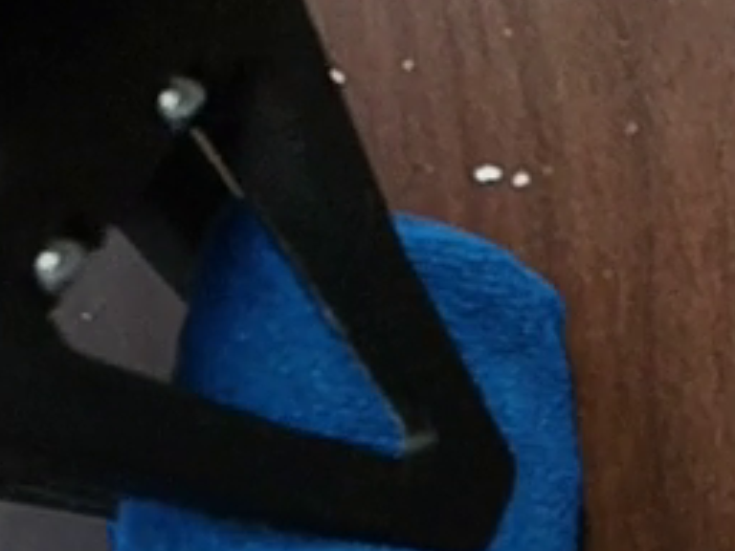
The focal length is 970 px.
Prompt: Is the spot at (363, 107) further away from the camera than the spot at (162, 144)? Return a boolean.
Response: true

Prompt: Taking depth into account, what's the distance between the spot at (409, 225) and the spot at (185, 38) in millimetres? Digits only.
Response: 52

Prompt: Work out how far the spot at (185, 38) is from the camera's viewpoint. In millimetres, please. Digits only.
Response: 92

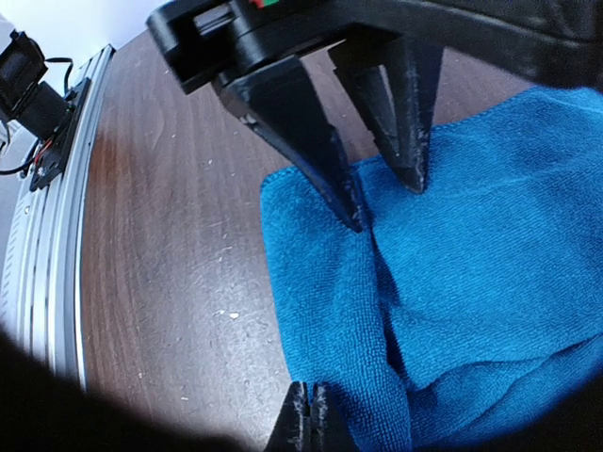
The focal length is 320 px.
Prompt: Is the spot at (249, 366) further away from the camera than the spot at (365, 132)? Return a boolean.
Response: false

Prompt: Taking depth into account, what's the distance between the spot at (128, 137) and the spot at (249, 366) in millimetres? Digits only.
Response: 230

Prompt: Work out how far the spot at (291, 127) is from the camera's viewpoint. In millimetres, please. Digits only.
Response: 88

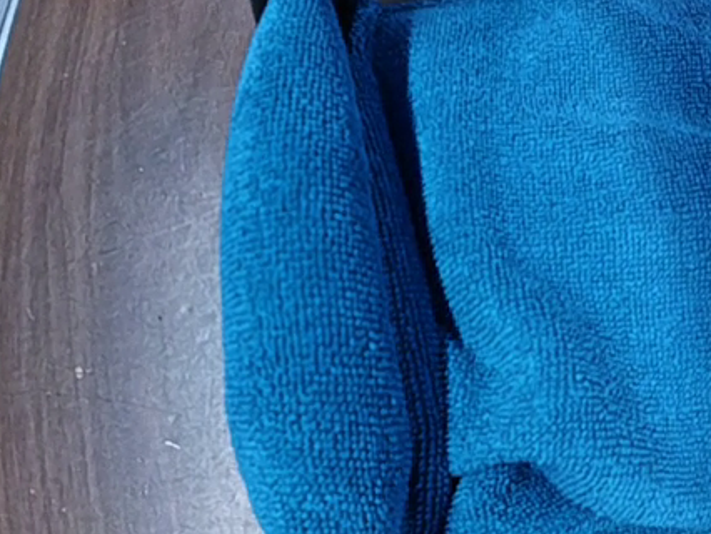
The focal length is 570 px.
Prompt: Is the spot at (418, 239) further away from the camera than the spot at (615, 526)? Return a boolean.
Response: true

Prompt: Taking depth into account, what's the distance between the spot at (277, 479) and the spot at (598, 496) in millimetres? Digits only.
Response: 49

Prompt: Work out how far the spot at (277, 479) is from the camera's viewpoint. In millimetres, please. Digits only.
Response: 74

